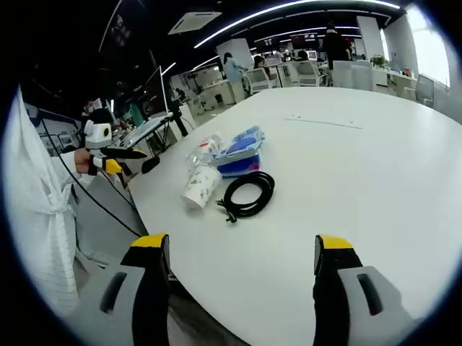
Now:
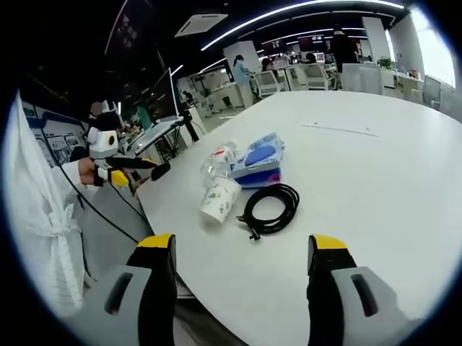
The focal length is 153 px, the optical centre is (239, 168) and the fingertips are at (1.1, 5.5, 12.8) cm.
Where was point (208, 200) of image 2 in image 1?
[189, 186]
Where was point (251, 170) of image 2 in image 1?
[230, 157]
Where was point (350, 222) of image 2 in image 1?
[327, 208]
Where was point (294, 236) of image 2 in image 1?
[269, 220]
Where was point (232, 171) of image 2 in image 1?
[213, 160]
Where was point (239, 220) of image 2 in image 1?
[218, 205]
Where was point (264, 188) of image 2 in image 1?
[244, 176]
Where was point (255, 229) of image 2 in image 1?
[232, 212]
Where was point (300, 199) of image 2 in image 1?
[276, 185]
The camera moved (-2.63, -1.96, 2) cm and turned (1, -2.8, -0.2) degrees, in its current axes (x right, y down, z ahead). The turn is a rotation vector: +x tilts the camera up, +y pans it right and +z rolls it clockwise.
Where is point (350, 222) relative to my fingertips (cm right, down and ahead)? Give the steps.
Match in image 1: (327, 208)
Lens distortion: too large to triangulate
Depth by eye: about 19.1 cm
Right of the camera: about 18.4 cm
Down from the camera: about 8.9 cm
From the fingertips = (right, down, depth) - fingertips = (18.4, 8.9, 19.1) - (1.1, 5.5, 12.8) = (17.3, 3.4, 6.3) cm
Between the fingers? no
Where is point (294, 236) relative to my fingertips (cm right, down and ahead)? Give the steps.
Match in image 1: (269, 220)
Lens distortion: too large to triangulate
Depth by eye: about 21.7 cm
Right of the camera: about 8.8 cm
Down from the camera: about 11.0 cm
From the fingertips = (right, down, depth) - fingertips = (8.8, 11.0, 21.7) - (1.1, 5.5, 12.8) = (7.7, 5.5, 8.9) cm
Between the fingers? no
